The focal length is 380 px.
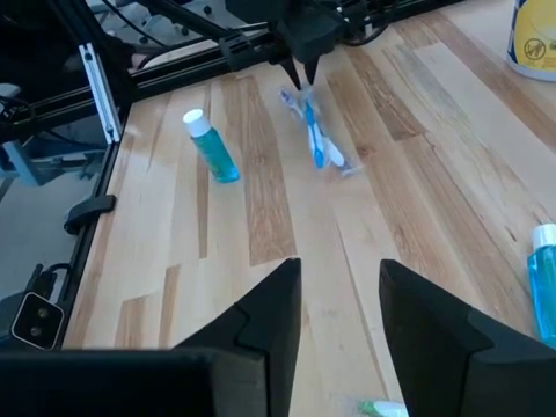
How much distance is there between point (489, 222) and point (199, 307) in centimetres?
26.6

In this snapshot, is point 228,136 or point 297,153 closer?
point 297,153

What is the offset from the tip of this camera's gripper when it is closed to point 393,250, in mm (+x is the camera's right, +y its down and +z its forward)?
(83, 18, 216)

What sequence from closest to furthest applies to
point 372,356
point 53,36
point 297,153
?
1. point 372,356
2. point 297,153
3. point 53,36

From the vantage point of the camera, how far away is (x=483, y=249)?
29.9 centimetres

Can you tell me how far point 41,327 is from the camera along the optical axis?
1.128ft

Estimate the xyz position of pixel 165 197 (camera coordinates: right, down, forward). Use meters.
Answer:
(-0.135, -0.013, 0.465)

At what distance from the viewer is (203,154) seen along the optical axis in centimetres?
42.3

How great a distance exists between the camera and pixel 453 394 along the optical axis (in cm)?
6.0

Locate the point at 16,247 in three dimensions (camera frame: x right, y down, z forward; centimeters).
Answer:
(-126.7, 18.9, 191.4)

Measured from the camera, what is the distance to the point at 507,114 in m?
0.395

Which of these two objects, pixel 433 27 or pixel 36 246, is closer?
pixel 433 27

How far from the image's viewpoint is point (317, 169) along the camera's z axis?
1.378 ft

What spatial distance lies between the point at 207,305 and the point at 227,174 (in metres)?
0.160

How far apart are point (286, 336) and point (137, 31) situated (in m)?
0.797

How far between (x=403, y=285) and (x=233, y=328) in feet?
0.130

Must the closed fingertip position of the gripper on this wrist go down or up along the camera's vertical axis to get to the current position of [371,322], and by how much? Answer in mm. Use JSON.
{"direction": "down", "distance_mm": 69}

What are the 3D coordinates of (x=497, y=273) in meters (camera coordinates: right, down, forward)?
(0.172, 0.051, 0.282)

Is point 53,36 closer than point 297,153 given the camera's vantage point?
No

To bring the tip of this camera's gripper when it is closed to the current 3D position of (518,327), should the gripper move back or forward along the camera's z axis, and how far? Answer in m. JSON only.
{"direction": "forward", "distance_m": 0.144}

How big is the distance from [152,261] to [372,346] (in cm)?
24.0

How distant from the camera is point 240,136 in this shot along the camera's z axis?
20.02 inches

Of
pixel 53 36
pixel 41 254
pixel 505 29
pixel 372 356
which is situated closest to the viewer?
pixel 372 356

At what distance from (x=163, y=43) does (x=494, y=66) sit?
0.603m

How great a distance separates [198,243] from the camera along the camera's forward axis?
39.7 centimetres

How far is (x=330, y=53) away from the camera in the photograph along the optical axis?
591 millimetres

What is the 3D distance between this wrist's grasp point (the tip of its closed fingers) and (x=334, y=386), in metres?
0.191
